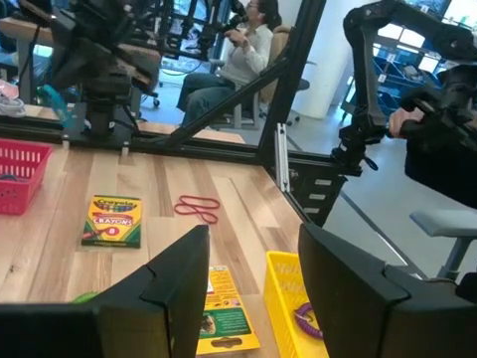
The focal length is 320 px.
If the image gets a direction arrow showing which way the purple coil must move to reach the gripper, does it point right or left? Left
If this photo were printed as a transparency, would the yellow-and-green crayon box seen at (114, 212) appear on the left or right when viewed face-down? Right
